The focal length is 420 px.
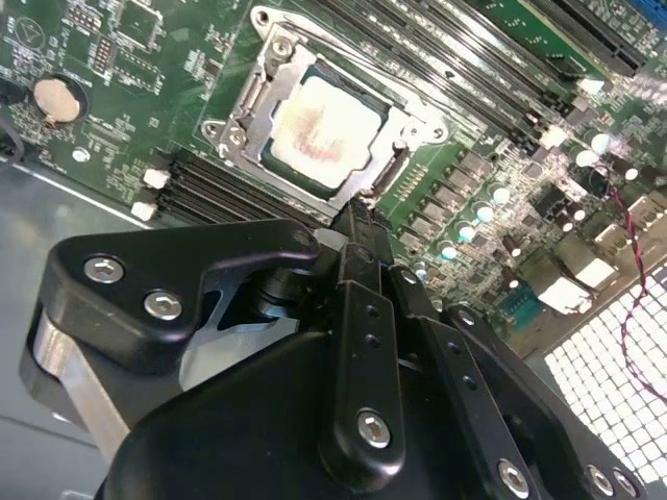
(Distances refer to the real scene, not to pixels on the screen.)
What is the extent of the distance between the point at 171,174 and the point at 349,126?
8.9cm

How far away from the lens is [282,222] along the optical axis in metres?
0.11

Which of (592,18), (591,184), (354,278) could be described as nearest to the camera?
(354,278)

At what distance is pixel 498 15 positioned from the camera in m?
0.17

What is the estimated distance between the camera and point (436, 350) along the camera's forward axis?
0.296 ft

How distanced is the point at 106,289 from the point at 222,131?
148mm

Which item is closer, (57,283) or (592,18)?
(57,283)

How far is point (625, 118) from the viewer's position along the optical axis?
0.19 meters

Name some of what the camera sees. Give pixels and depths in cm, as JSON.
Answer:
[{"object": "cpu cover", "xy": [256, 100], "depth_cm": 18.6}]

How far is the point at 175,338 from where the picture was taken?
2.61 inches

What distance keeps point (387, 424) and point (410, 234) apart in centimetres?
16.5

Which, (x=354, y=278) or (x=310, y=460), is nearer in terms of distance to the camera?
(x=310, y=460)

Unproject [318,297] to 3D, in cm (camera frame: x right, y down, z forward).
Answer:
(-0.3, 1.3, 11.0)

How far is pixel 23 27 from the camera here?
0.581 feet

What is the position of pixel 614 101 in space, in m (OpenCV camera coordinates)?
(0.131, -0.068, 0.189)

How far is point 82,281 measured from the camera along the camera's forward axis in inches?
2.56

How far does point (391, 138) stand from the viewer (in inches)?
7.56

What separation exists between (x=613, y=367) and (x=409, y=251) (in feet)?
0.37
